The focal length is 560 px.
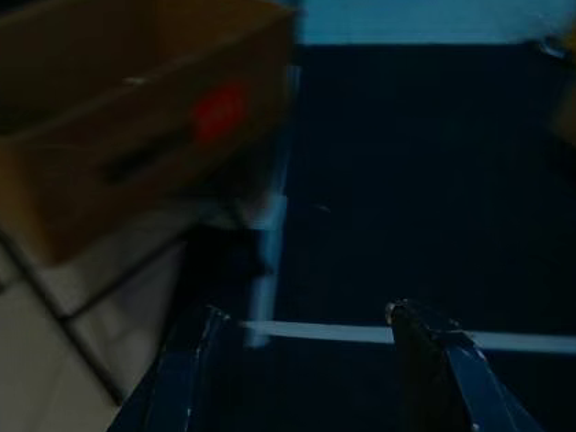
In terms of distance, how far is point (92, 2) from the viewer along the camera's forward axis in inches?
35.25

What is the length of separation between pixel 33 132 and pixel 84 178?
0.086 metres

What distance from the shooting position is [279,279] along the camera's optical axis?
3.826 feet

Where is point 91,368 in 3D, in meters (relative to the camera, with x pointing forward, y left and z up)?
(0.918, 0.329, -0.255)

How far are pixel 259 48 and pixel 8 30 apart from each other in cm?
37.1

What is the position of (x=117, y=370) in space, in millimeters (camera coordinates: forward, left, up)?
(1014, 315, -286)

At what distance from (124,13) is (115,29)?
0.099ft

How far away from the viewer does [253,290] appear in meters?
1.145

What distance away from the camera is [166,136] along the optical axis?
71.0cm

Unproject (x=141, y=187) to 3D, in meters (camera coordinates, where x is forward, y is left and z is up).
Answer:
(0.712, 0.185, 0.037)

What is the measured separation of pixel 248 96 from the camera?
813 millimetres

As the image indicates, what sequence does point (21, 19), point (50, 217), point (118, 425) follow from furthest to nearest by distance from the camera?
point (21, 19) → point (50, 217) → point (118, 425)

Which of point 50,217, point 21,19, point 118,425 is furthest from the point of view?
point 21,19

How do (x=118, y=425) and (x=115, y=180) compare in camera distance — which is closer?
(x=118, y=425)

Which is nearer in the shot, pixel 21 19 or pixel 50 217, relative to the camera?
pixel 50 217

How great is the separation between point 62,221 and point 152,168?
0.445 feet

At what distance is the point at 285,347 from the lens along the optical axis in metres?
1.029

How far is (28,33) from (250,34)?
346mm

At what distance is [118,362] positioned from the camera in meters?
1.027

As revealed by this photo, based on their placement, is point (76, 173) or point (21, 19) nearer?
point (76, 173)

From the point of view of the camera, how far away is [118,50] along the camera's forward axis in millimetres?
957

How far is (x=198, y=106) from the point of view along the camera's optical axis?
2.410ft
